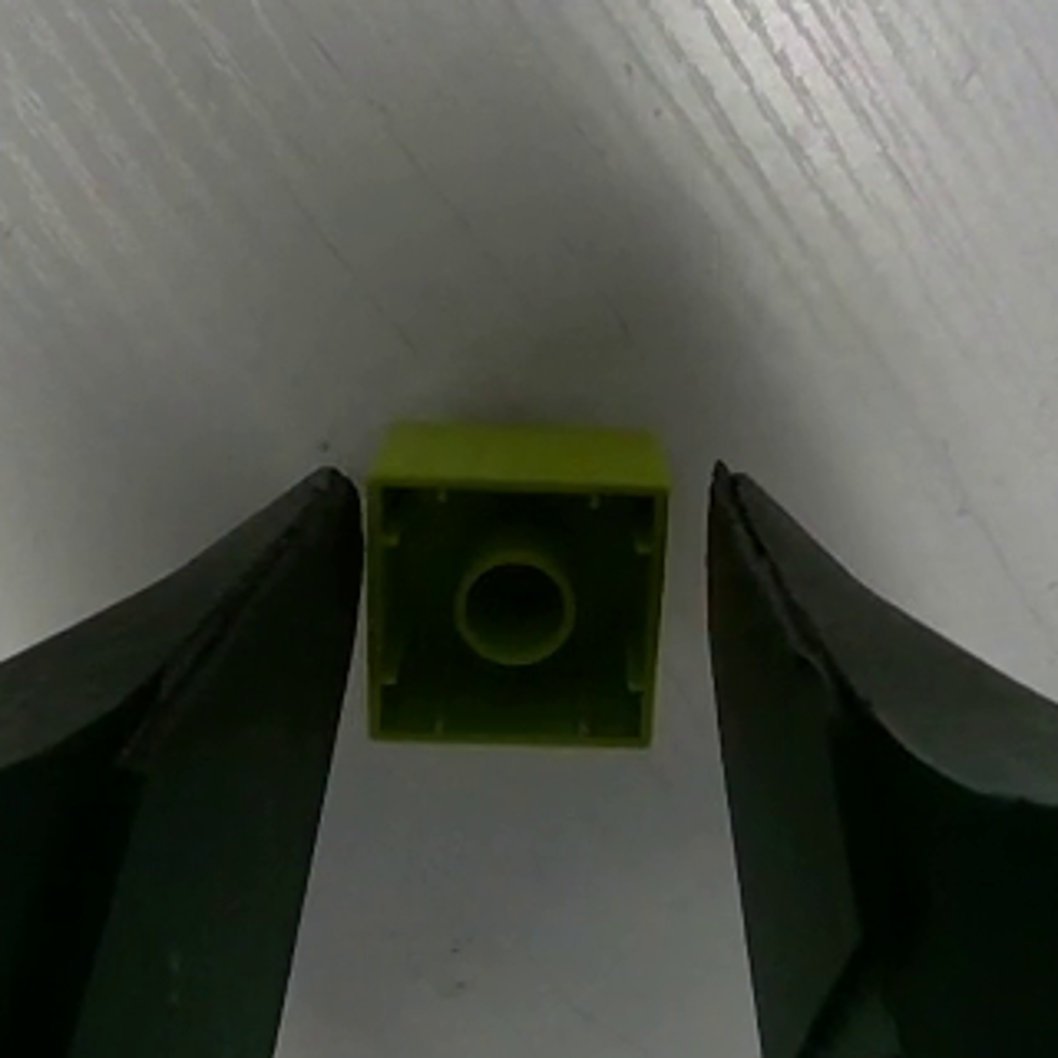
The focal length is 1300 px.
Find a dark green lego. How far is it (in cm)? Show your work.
Location: (514, 570)
Edge pixels: (369, 581), (659, 589)
Span in the image = √((659 - 369)² + (589 - 581)²) = 290 px
Physical span ≈ 3.1 cm
Depth = focal length × physical span / span in the image = 1300 × 3.1 / 290 = 13.9 cm
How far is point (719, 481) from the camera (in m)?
0.148
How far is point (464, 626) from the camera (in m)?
0.136
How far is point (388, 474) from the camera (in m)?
0.135
